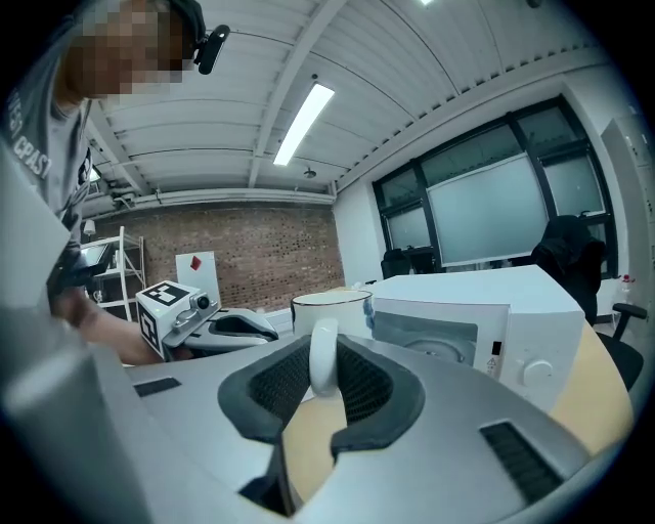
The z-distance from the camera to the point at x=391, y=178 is 8.9 feet.
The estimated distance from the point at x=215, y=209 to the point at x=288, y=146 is 6.0 feet.
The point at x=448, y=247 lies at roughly 6.7 feet from the camera.
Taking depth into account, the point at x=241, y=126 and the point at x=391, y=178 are 8.8 feet apart.
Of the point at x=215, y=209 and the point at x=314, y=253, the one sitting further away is the point at x=314, y=253.
